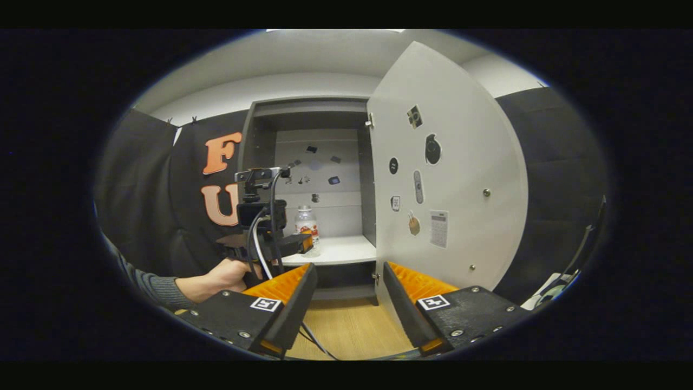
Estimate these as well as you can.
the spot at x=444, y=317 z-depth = 3.6 centimetres
